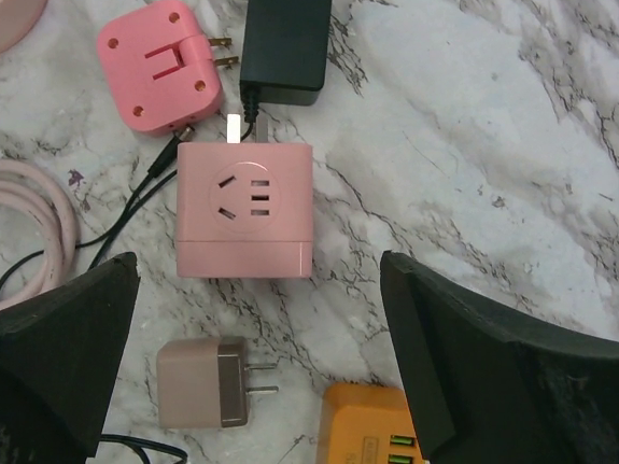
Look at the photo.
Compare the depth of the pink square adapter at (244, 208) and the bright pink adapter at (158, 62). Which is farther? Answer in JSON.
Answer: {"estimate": "bright pink adapter"}
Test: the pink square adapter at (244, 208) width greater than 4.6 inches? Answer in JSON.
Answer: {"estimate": false}
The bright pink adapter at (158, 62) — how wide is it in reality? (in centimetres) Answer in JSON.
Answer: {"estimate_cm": 7.1}
